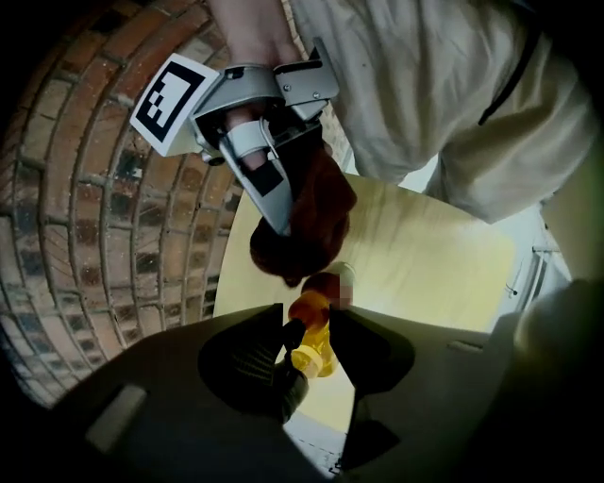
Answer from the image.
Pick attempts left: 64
Find how much deeper point 171,250 is than point 402,301 in this image. Use m.
0.049 m
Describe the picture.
A fisheye view shows dark gripper jaws near orange and yellow items, with a person in light trousers whose hand wears a grey metal device beside a dark reddish-brown object.
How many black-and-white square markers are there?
Just one.
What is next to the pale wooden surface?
A patterned brick surface is next to it.
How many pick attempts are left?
64 attempts
